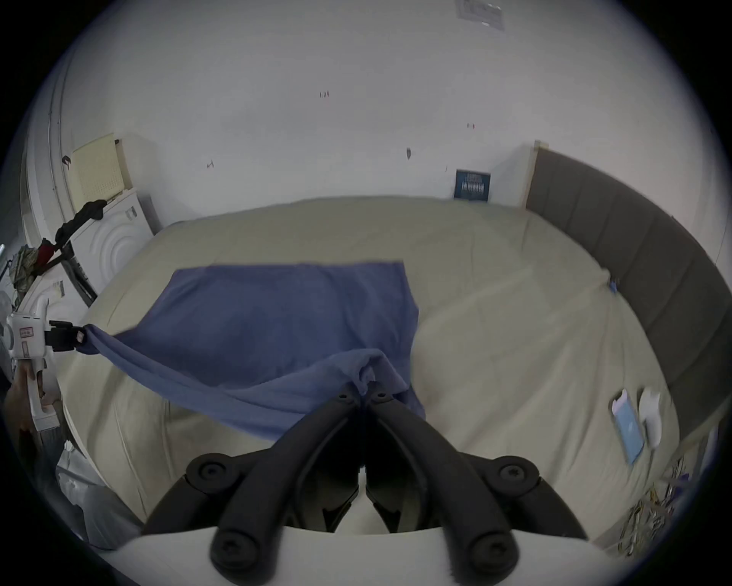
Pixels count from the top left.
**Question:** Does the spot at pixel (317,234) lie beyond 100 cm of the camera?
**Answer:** no

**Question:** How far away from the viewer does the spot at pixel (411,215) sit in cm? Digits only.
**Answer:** 67.6

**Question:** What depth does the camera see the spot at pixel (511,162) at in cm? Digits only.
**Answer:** 75.1

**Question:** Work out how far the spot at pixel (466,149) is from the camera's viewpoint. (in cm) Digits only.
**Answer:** 75.3

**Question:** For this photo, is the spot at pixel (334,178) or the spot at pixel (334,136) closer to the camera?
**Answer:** spot at pixel (334,136)

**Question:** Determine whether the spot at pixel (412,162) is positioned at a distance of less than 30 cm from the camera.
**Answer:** no

